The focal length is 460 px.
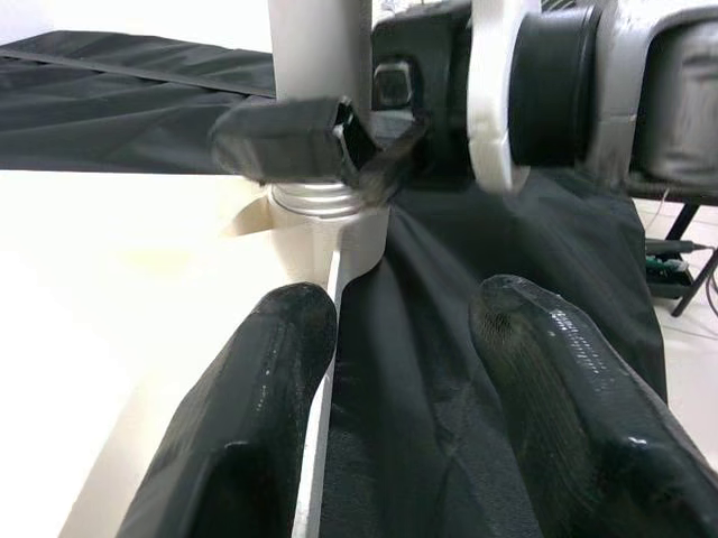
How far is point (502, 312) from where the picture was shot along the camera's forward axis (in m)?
0.08

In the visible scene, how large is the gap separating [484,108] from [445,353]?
0.392 feet

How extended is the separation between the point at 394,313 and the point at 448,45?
130mm

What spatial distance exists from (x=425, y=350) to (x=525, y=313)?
0.14 metres

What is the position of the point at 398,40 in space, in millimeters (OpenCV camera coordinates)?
(11, -68, 136)

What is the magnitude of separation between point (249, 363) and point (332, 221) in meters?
0.14

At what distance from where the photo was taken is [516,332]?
76mm

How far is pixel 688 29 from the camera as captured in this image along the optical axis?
0.337 ft

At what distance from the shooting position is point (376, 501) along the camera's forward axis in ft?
0.51

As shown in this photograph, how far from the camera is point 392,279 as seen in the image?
9.56 inches

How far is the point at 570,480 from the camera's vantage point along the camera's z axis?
6.3cm

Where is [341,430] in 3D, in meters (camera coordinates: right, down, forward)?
(-0.008, 0.063, 0.178)

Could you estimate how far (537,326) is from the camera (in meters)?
0.07

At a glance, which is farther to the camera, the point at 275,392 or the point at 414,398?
the point at 414,398

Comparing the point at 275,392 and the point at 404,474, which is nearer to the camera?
the point at 275,392

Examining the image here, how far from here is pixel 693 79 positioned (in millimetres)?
104

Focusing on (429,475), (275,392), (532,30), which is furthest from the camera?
(429,475)

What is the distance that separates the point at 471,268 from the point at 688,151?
6.31 inches

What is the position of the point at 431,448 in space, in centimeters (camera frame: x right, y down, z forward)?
(2.6, 6.9, 17.4)

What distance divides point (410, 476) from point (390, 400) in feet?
0.11

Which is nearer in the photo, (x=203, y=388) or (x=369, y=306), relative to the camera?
(x=203, y=388)

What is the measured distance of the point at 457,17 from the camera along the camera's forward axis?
0.13 meters

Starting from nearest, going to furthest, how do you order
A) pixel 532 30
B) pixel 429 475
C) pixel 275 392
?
1. pixel 275 392
2. pixel 532 30
3. pixel 429 475
